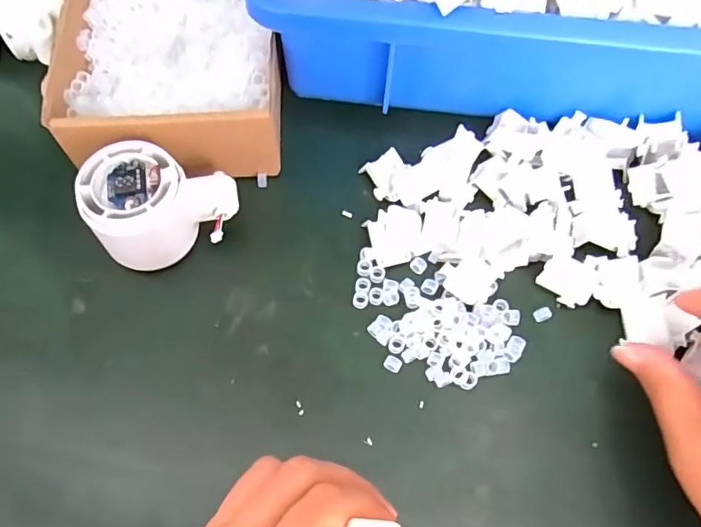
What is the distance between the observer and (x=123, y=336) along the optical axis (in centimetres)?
29.6

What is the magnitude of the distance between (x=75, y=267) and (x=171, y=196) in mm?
90

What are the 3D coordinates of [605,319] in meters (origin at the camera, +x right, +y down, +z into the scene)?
(0.141, 0.033, 0.308)

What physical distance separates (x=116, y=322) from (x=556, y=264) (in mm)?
257

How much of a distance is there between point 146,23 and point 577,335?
34.3 cm

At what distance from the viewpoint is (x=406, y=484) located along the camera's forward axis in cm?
26.3

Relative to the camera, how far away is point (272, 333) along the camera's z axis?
11.77 inches

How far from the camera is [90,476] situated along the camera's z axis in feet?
0.848

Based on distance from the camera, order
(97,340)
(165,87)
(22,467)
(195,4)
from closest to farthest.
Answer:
(22,467), (97,340), (165,87), (195,4)

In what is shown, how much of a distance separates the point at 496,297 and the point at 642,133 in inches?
5.20

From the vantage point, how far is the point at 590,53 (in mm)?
344

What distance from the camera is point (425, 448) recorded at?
0.894ft

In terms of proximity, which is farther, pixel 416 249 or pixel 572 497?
pixel 416 249

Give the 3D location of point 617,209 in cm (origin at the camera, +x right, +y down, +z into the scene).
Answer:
(15.8, -3.0, 34.0)

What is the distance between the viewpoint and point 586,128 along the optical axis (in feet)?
1.136

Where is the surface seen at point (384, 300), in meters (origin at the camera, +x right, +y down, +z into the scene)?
(0.019, 0.023, 0.310)

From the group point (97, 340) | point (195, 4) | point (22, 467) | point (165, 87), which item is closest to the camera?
point (22, 467)

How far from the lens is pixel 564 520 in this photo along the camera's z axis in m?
0.257

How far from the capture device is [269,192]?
0.352 metres

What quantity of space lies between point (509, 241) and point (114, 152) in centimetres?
22.9

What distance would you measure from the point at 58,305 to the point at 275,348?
0.132 meters

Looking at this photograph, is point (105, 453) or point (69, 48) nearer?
point (105, 453)

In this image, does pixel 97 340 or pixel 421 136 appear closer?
pixel 97 340
